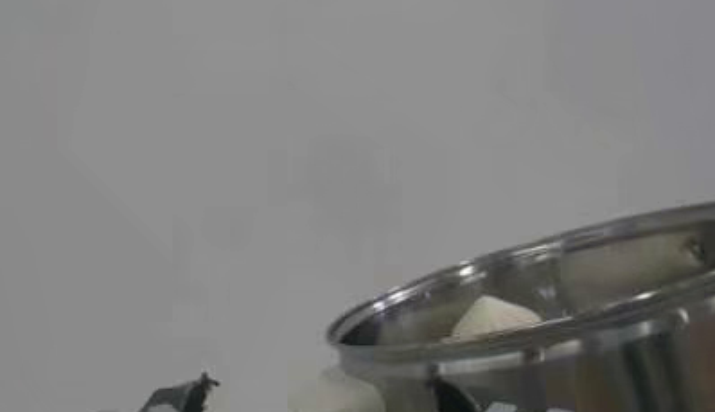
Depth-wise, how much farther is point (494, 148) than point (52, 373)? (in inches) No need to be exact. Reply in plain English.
4 inches.

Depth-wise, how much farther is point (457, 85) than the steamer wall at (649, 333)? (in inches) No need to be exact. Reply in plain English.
18 inches.

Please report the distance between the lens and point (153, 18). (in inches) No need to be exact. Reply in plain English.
It's 26 inches away.

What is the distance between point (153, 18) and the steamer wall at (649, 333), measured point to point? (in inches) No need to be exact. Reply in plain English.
approx 23 inches

